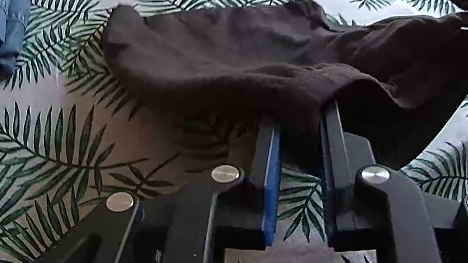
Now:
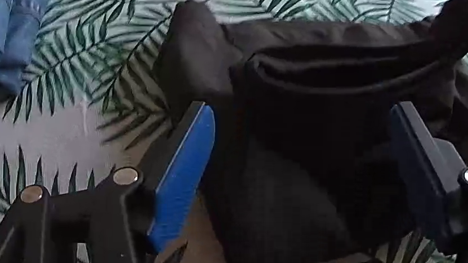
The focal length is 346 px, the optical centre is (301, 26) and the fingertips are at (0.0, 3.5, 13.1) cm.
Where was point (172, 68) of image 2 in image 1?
[110, 45]
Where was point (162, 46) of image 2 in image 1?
[103, 33]
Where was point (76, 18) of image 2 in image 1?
[49, 25]
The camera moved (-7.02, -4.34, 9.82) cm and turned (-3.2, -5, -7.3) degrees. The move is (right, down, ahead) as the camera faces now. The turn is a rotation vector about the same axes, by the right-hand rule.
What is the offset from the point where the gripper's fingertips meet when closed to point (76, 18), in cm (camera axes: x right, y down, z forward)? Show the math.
Same point in image 1: (49, 25)
Lens distortion: too large to triangulate
Depth by eye ≈ 21.4 cm
Right of the camera ≈ -16.4 cm
Down from the camera ≈ -0.6 cm
From the fingertips = (right, down, depth) - fingertips = (-16.4, -0.6, 21.4) - (0.0, 3.5, 13.1) = (-16.4, -4.1, 8.3) cm
If I closed now, would that point be between the fingertips? no
